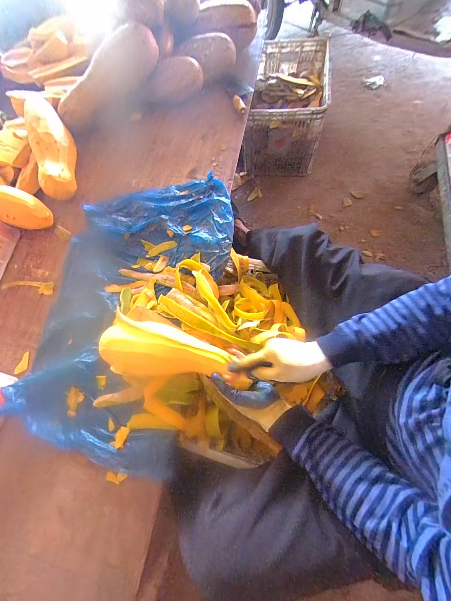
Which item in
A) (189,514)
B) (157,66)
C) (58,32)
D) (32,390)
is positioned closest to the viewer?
(189,514)

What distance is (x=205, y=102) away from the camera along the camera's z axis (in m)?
0.859

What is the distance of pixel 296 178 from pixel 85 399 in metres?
1.273

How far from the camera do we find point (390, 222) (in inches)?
38.10

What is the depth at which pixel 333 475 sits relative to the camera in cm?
34.0

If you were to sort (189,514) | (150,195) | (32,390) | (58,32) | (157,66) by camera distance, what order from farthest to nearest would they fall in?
(58,32), (157,66), (150,195), (32,390), (189,514)

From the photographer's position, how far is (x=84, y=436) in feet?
1.562

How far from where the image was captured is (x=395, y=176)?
1073 mm

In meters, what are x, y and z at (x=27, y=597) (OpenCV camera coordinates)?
(-0.336, 0.506, 0.384)

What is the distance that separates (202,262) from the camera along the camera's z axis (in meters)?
0.609

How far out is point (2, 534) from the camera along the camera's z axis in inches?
16.59

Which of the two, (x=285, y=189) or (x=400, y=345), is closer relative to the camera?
(x=400, y=345)

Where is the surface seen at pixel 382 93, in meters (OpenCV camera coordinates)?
(0.899, -1.189, 1.295)

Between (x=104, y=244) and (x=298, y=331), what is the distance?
0.567m

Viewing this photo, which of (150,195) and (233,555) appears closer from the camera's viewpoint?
(233,555)

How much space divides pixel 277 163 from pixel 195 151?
54.7cm

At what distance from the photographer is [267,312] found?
61.4cm

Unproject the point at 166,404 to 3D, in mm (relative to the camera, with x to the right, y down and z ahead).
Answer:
(-127, 222, 483)

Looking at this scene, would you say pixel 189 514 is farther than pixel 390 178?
No

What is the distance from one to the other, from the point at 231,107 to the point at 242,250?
528mm

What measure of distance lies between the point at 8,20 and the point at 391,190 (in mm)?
2040

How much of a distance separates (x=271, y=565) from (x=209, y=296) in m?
0.454

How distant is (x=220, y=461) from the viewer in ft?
1.582
